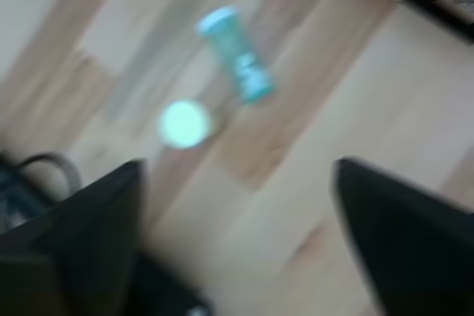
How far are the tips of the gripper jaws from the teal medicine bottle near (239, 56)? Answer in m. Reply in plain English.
Distance from the fingertips to the teal medicine bottle near (239, 56): 0.159 metres.
